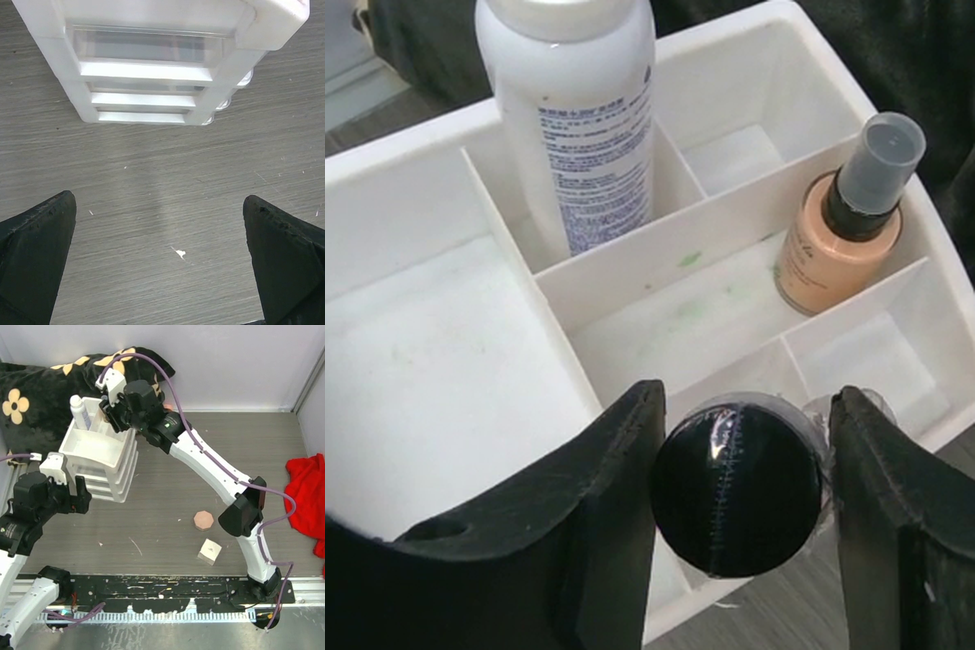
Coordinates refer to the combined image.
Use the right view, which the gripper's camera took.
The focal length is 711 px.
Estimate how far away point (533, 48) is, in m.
0.167
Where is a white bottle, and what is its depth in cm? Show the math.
Position in the image: (572, 76)
Endpoints: (489, 83), (650, 83)
Apparent size = 650 − 489 = 161 px
Physical size ≈ 4.0 cm
Distance = focal length × physical size ÷ apparent size = 711 × 4.0 ÷ 161 = 17.7 cm
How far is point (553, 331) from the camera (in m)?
0.235
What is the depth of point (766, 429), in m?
0.116
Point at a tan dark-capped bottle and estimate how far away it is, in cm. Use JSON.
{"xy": [834, 231], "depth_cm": 23.9}
